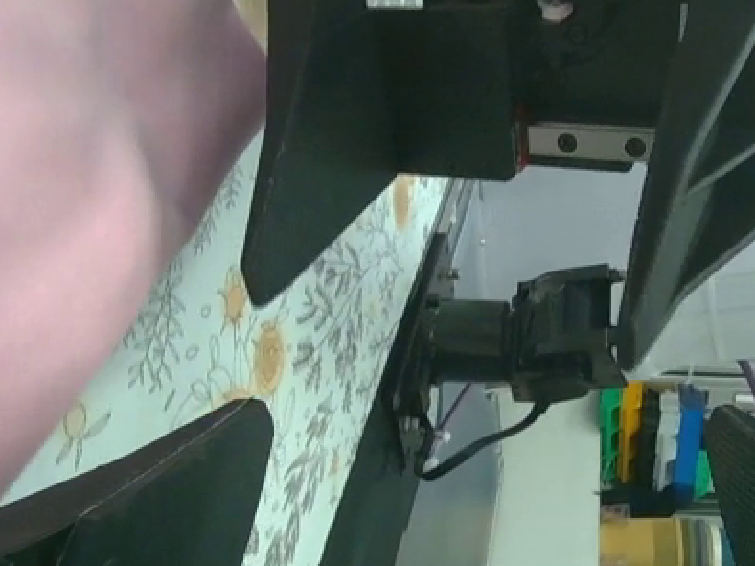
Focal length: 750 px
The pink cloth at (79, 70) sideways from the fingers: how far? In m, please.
0.085 m to the left
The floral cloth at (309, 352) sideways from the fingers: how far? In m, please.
0.081 m to the left
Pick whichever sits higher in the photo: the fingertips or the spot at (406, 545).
the fingertips
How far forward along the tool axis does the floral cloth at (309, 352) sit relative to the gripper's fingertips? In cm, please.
about 12.8 cm
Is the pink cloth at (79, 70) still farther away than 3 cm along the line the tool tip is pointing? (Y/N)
Y
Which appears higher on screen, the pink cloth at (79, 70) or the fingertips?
the pink cloth at (79, 70)
